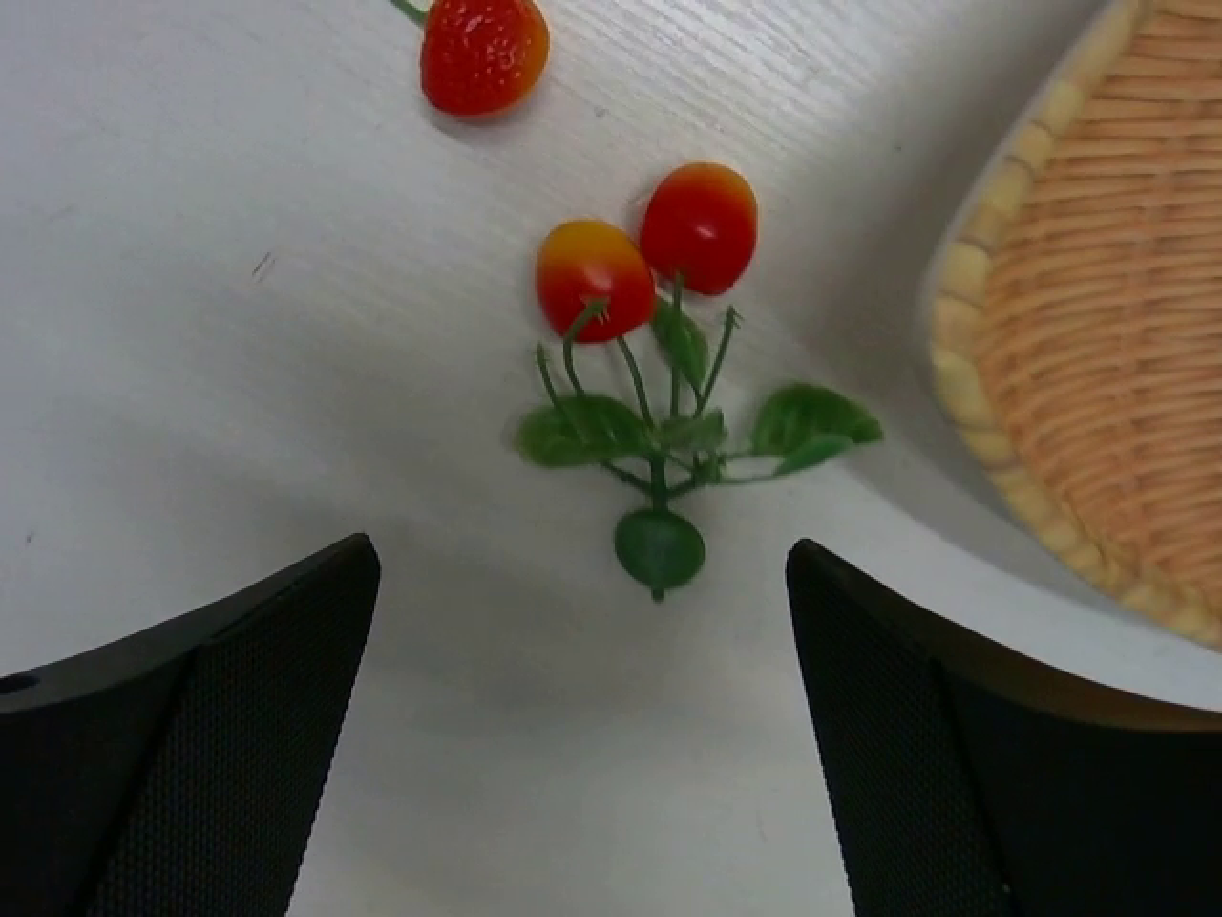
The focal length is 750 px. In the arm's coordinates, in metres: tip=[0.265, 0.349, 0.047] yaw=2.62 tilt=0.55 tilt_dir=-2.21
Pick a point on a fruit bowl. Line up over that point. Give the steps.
Fruit bowl: at (1075, 304)
Where the gripper would land: (575, 494)
Error right in the image ~ 0.097 m
Error up in the image ~ 0.048 m
Image right, in the arm's axes = (cos(yaw), sin(yaw)) = (cos(2.62), sin(2.62)) = (-0.867, 0.498)
Image up, in the arm's axes = (-sin(yaw), cos(yaw)) = (-0.498, -0.867)
Move = error right * image right + error up * image up = 0.097 * (-0.867, 0.498) + 0.048 * (-0.498, -0.867) = (-0.108, 0.007) m
Target = tip + move = (0.265, 0.349) + (-0.108, 0.007) = (0.157, 0.356) m
Distance to move = sqrt((-0.108)**2 + 0.007**2) = 0.108 m
Lined up before the move (within 0.02 m)? 0.108 >= 0.02, so no
